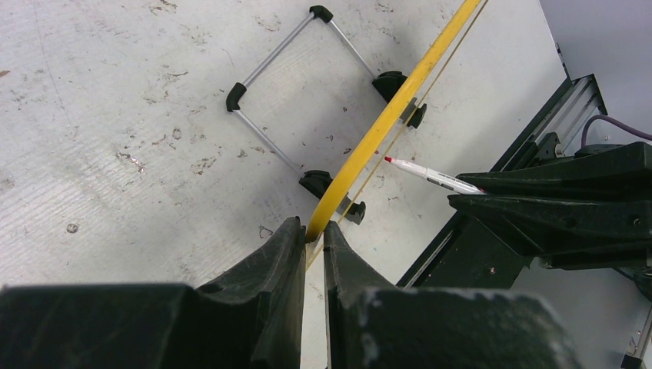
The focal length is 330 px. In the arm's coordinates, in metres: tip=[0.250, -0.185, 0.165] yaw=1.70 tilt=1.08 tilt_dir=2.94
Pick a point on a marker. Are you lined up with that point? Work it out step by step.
Marker: at (442, 180)
Spot straight below the gripper: (224, 223)
Gap right in the image ≈ 0.144 m
Gap up in the image ≈ 0.035 m
Image right, in the arm's axes = (cos(yaw), sin(yaw)) = (cos(1.70), sin(1.70)) = (-0.129, 0.992)
Image up, in the arm's axes = (-sin(yaw), cos(yaw)) = (-0.992, -0.129)
Move = gap right · image right + gap up · image up = 0.144 · (-0.129, 0.992) + 0.035 · (-0.992, -0.129) = (-0.053, 0.138) m
New position = tip + move = (0.250, -0.185) + (-0.053, 0.138) = (0.197, -0.047) m
Distance to move = √((-0.053)² + 0.138²) = 0.148 m
Lined up (within 0.02 m)? 0.148 ≥ 0.02, so no
